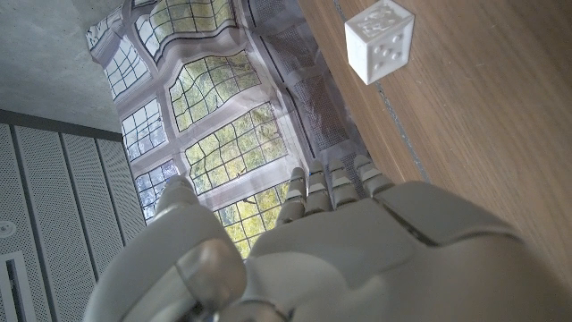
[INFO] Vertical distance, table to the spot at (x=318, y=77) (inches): 1.7
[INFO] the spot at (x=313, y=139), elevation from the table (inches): 5.2
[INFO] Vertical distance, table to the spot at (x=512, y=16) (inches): 0.0
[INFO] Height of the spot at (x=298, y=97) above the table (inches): 4.9
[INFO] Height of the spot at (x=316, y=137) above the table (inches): 4.9
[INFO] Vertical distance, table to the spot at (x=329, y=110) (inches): 2.2
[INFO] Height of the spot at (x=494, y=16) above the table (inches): 0.0
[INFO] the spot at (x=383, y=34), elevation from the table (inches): 1.2
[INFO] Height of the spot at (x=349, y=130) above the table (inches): 1.0
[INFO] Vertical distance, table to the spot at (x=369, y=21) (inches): 1.3
